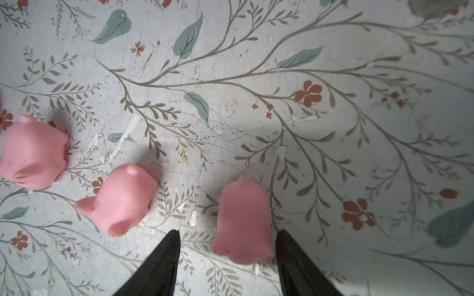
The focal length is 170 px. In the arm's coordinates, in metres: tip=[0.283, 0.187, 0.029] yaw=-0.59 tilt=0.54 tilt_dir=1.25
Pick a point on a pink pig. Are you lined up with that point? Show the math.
Pink pig: pixel (241, 241)
Going straight down, the gripper lands at: (227, 238)
Gap right in the image ≈ 0.009 m
Gap up in the image ≈ 0.003 m
Image right, in the arm's axes = (cos(yaw), sin(yaw)) = (cos(-0.59), sin(-0.59)) = (0.831, -0.556)
Image up, in the arm's axes = (-sin(yaw), cos(yaw)) = (0.556, 0.831)
Move = gap right * image right + gap up * image up = 0.009 * (0.831, -0.556) + 0.003 * (0.556, 0.831) = (0.009, -0.003) m
Target = tip + move = (0.283, 0.187) + (0.009, -0.003) = (0.292, 0.184) m
Distance to move = sqrt(0.009^2 + (-0.003)^2) = 0.009 m
Lined up (within 0.02 m)? 0.009 < 0.02, so yes
